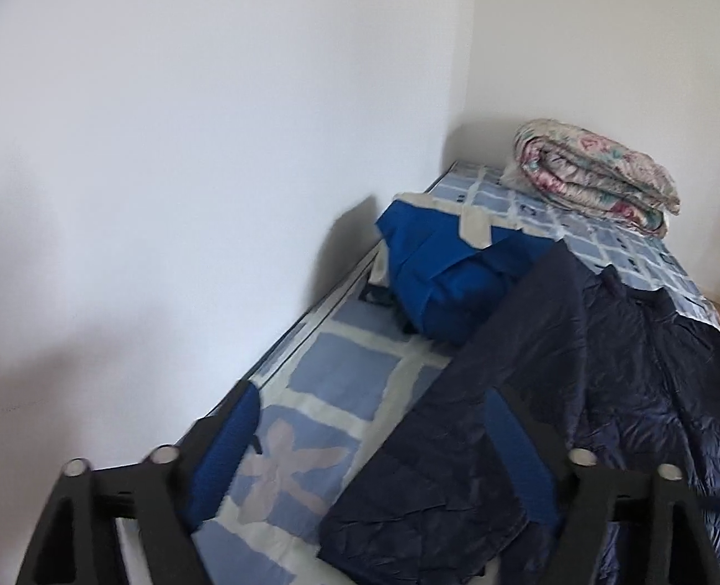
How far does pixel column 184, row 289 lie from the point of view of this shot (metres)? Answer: Looks like 0.310m.
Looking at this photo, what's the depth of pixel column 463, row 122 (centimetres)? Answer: Around 149.5cm.
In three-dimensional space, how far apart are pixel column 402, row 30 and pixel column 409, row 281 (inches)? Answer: Around 22.1in, point to point.
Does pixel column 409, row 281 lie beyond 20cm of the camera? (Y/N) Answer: Y
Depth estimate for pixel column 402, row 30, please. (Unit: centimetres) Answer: The camera is 57.3cm from pixel column 402, row 30.
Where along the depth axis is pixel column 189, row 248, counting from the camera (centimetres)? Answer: Looks like 30.2cm.
